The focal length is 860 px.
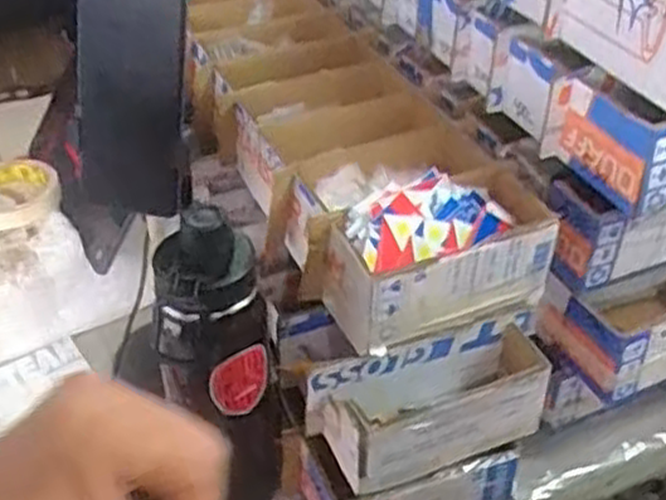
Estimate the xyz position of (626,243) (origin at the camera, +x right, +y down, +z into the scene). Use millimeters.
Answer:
(223, -5, 655)

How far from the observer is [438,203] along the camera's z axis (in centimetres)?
64.7

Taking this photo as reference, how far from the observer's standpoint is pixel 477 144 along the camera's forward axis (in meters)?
0.73

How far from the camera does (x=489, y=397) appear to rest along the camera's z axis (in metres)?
0.61

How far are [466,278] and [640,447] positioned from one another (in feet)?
0.90

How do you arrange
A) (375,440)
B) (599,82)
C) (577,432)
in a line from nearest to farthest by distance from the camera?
(375,440), (599,82), (577,432)

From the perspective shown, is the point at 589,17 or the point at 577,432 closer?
the point at 589,17

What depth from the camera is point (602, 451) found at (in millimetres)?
755

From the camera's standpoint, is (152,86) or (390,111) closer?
(152,86)

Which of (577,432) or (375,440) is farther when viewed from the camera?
(577,432)

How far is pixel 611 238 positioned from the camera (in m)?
0.65

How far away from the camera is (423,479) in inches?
25.12

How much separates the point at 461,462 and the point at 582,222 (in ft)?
0.67

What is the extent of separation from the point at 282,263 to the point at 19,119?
2.364 ft

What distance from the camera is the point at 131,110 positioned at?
2.153 feet

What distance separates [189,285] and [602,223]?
1.018 ft

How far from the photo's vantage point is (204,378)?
58.5 centimetres

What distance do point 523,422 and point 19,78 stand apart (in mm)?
946

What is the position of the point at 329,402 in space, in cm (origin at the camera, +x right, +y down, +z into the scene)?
(-0.3, 11.3, 63.6)

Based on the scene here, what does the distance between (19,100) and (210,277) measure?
0.87 meters

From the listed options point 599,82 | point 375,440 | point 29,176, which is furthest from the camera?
point 29,176

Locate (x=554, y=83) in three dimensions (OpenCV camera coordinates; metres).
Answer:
(0.162, -0.122, 0.630)

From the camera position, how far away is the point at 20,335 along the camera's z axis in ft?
2.73
